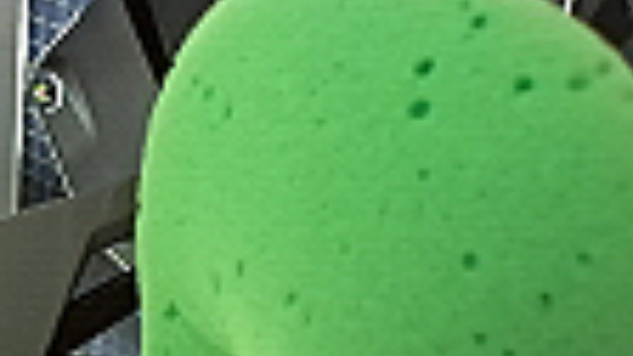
Which is at less depth: pixel [42, 189] or pixel [127, 59]? Return JSON. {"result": "pixel [127, 59]"}
Tell me how far into the scene pixel [98, 64] sits, measured from the camera. [inches] Roughly is fine. Return JSON. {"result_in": 24}
Guess how far pixel [87, 98] is from the lens. [inches] Roughly is fine. Return JSON. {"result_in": 25}
Of pixel [81, 155] and pixel [19, 110], which one is farther from the camera? Return JSON. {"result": "pixel [19, 110]"}
